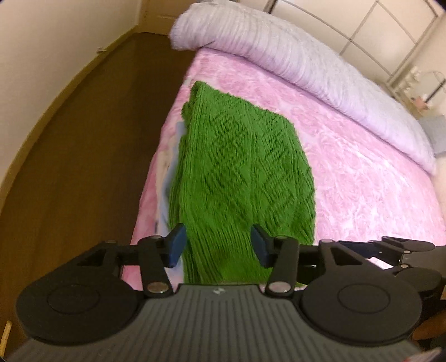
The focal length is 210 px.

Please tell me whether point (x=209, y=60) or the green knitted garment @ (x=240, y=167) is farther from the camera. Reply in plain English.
Point (x=209, y=60) lies farther out.
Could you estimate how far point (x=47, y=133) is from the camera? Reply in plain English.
88.0 centimetres, roughly.
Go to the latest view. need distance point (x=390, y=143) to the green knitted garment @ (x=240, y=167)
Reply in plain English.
My estimate is 119.2 centimetres.
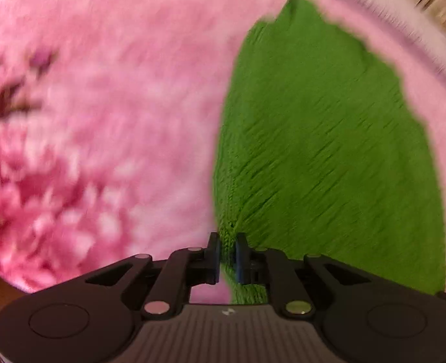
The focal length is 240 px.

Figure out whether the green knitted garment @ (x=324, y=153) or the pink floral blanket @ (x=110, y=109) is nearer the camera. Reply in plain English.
Closer: the pink floral blanket
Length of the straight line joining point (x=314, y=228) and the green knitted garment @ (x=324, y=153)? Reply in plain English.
roughly 7.7 centimetres
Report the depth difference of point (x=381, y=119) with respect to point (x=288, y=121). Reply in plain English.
Around 7.3 centimetres deeper.
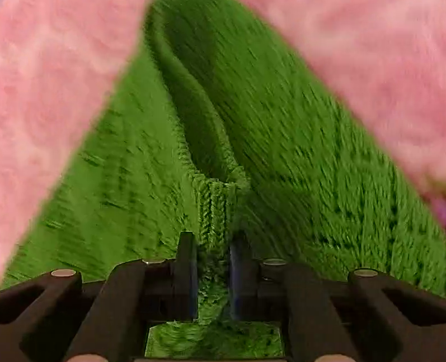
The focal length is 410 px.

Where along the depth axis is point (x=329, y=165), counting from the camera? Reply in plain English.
Somewhere near 17.6 centimetres.
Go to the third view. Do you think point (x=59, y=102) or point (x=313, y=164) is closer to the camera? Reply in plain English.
Looks like point (x=313, y=164).
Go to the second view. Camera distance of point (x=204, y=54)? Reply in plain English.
It's 25.1 centimetres away.
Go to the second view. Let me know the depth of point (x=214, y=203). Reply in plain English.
I'd estimate 18.0 centimetres.
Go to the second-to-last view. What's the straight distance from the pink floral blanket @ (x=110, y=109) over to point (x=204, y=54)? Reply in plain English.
My estimate is 13.1 centimetres.
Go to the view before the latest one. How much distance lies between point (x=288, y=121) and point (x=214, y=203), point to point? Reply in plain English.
10.6 centimetres or so.
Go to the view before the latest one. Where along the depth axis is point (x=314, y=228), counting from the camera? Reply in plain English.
About 18.2 centimetres.
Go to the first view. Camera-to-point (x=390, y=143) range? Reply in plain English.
Maybe 89.4 centimetres.
